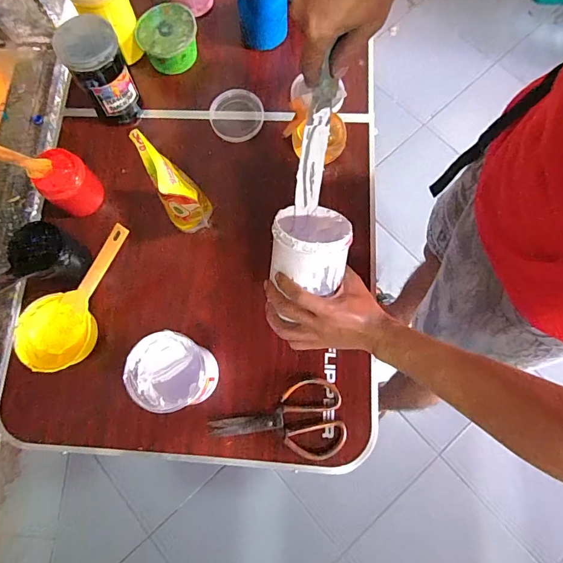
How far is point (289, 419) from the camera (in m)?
0.594
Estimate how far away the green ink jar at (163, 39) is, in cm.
75.8
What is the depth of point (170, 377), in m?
0.504
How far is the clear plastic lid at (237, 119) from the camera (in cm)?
74.6
